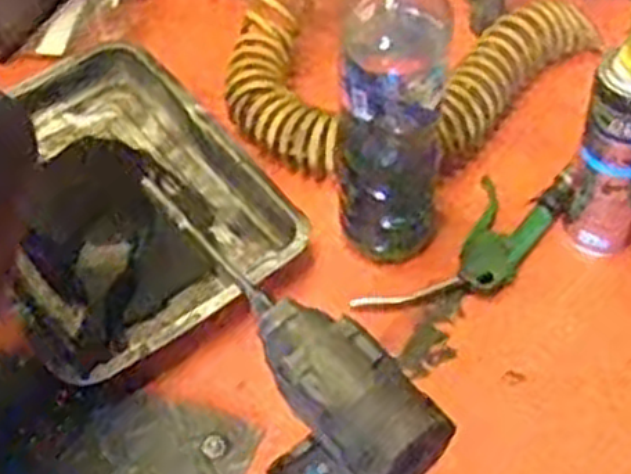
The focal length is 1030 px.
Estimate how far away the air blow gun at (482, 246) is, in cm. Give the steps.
Edge pixels: (350, 308), (577, 174)
True span ≈ 23.6 cm
Span in pixels = √((577 - 350)² + (308 - 174)²) = 264 px
Distance = focal length × true span / span in pixels = 1030 × 23.6 / 264 = 92.1 cm
